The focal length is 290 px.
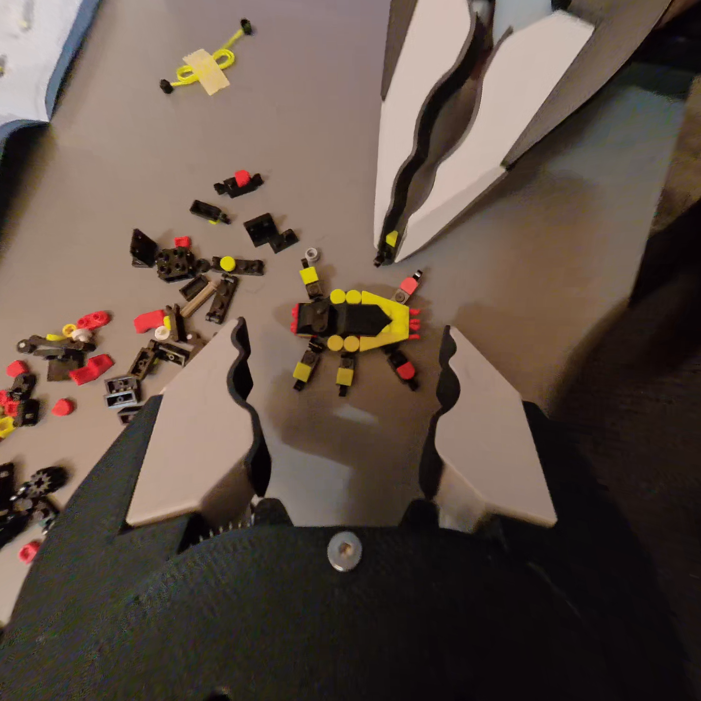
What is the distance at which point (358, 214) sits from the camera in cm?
17.8

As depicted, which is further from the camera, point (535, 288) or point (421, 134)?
point (535, 288)

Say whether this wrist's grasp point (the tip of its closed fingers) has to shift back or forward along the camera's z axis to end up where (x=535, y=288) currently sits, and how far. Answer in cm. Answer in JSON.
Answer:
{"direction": "forward", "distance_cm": 1.9}

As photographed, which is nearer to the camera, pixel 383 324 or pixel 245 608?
pixel 245 608

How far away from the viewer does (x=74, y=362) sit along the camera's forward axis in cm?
15.9

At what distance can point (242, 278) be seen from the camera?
0.17 meters

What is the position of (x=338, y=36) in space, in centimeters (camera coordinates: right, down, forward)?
(-0.8, -21.3, 19.9)

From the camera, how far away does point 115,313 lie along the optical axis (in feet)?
0.55

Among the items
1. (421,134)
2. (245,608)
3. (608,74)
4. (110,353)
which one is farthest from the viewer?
(110,353)

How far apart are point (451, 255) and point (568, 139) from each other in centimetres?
11.3

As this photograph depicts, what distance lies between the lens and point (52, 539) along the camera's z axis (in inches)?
2.22

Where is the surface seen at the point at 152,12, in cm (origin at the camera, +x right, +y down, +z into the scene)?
(-13.5, -23.0, 20.0)

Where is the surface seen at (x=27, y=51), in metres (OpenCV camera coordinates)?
(-0.206, -0.191, 0.188)

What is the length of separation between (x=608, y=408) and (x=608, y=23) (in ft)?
0.44

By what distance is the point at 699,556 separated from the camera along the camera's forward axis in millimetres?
110

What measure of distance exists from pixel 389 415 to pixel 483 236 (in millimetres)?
121

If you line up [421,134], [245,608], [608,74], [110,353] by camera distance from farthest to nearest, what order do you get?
[110,353]
[421,134]
[608,74]
[245,608]

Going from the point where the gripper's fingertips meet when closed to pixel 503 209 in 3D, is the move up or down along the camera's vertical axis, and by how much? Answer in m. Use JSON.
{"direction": "up", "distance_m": 0.072}

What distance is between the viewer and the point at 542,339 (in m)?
0.17

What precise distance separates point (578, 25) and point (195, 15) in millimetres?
243

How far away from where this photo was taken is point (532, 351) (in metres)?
0.17

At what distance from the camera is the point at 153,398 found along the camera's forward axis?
0.09m

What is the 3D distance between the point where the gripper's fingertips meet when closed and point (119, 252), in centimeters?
14.3

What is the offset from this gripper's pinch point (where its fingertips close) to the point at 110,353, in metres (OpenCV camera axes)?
(-0.133, 0.016, 0.010)

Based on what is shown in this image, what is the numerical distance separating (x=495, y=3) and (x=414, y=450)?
0.640 ft

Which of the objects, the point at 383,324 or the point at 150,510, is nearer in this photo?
the point at 150,510

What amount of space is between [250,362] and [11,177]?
188 millimetres
